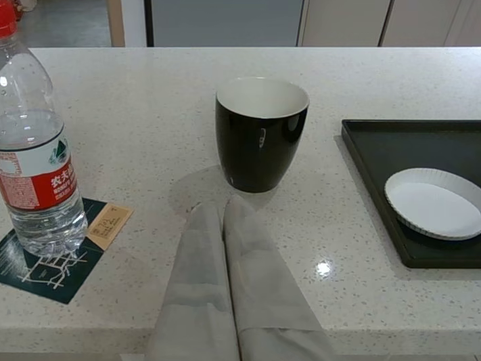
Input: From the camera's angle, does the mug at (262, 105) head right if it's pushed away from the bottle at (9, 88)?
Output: yes
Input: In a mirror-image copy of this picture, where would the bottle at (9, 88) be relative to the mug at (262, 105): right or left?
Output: right
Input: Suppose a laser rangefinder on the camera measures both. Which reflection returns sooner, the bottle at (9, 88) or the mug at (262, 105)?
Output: the bottle
